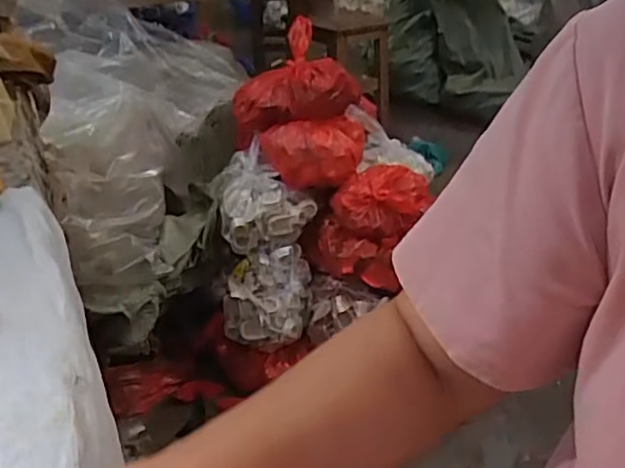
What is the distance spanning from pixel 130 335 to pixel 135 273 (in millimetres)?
117

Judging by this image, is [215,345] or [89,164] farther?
[215,345]

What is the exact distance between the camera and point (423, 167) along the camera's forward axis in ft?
4.68

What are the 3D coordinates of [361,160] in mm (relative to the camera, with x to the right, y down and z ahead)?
(109, -165, 1380)

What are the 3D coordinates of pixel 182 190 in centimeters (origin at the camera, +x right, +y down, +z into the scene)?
(-29.5, -9.9, 139.0)

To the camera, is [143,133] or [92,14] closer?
[143,133]

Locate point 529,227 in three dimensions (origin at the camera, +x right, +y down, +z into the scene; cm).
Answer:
(9.1, -0.3, 25.8)

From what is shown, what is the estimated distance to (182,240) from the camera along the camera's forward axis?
1.27m

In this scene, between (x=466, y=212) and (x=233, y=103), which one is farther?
(x=233, y=103)

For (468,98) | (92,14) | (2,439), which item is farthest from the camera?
(468,98)

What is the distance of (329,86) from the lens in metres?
1.33

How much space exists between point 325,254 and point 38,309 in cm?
88.5

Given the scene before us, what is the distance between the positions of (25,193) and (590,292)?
0.53 m

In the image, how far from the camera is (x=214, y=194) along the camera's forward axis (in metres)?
1.33

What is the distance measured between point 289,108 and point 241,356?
1.812ft

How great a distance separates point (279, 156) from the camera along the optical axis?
4.391ft

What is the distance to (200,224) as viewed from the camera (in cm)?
125.9

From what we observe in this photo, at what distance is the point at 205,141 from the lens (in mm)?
1384

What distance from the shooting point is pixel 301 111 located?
1.30 metres

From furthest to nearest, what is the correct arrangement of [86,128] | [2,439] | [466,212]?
1. [86,128]
2. [2,439]
3. [466,212]

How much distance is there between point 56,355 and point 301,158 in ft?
2.92

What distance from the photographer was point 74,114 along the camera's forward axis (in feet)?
3.65
